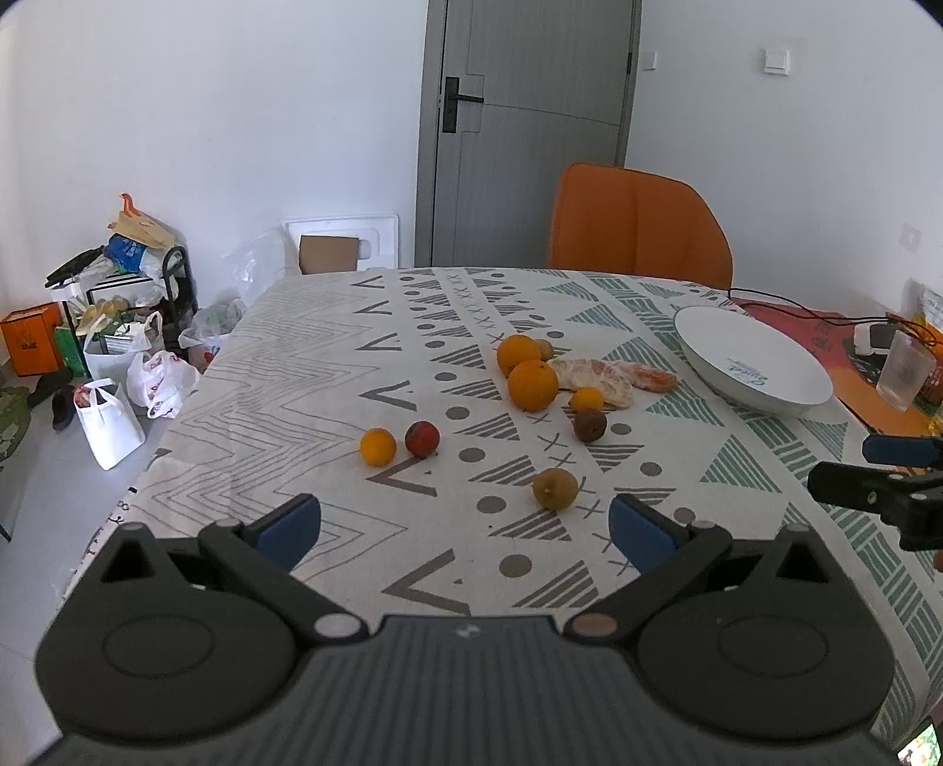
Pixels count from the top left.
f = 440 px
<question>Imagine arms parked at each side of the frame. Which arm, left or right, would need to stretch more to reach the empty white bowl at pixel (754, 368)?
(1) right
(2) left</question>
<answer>(2) left</answer>
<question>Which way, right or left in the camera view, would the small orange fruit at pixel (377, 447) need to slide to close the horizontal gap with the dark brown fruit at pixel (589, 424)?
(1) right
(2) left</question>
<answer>(1) right</answer>
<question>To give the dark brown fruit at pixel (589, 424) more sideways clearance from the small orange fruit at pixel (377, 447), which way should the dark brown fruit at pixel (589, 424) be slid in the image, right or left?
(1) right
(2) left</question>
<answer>(1) right</answer>
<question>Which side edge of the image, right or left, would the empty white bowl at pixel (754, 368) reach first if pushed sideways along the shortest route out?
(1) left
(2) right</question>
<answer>(2) right</answer>
